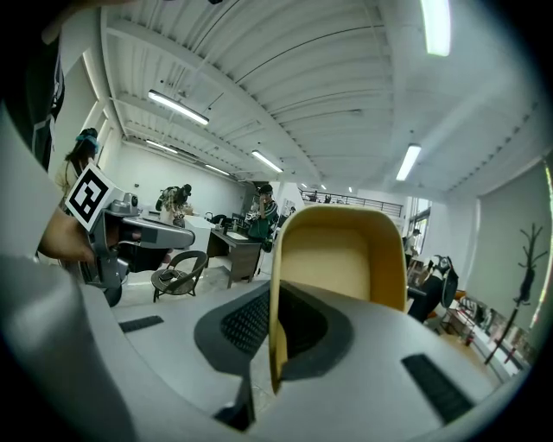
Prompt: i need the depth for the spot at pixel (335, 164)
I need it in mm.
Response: 2910

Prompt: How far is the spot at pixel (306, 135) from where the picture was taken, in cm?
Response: 216.2

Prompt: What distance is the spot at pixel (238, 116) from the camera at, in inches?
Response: 78.5

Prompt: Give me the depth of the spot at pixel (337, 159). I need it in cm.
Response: 265.3

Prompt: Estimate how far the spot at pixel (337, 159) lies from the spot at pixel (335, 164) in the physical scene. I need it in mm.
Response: 266

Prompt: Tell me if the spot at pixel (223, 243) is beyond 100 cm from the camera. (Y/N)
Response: Y

